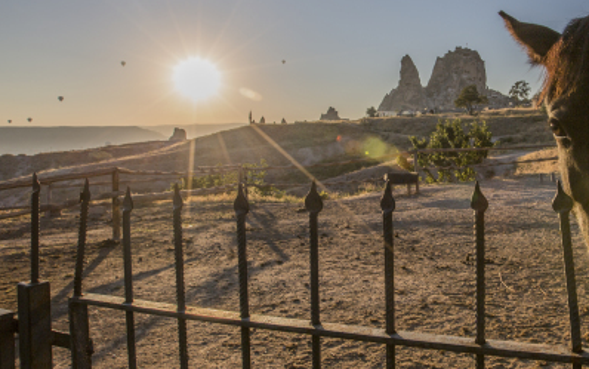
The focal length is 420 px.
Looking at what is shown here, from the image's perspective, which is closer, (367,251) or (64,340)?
(64,340)

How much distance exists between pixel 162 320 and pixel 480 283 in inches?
159

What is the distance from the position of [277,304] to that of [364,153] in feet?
129

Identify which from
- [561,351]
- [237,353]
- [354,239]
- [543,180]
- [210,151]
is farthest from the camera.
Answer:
[210,151]

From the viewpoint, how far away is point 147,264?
6.73m

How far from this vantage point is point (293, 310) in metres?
4.40

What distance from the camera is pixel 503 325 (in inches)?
141

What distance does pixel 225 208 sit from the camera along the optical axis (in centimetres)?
1214

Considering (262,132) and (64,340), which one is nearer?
(64,340)

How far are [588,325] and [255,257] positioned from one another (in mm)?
4553

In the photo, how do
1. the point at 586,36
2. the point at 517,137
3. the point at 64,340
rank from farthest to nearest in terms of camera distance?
the point at 517,137 > the point at 64,340 > the point at 586,36

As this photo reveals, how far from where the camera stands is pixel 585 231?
1655 mm

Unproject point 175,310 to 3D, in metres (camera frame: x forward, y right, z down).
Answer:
(1.89, -0.48, 0.52)

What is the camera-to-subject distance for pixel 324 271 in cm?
556

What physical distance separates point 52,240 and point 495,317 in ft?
27.9

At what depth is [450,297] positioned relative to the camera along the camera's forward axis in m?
4.37

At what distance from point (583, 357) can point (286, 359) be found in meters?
2.80

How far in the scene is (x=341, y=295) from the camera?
4.68m

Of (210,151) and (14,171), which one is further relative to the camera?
(14,171)

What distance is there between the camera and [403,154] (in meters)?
16.6

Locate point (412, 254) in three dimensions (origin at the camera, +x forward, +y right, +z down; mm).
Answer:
(6115, 1783, 1046)

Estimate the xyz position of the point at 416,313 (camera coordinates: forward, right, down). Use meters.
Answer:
(4.04, 1.22, 1.27)

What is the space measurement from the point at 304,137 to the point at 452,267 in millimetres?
46086
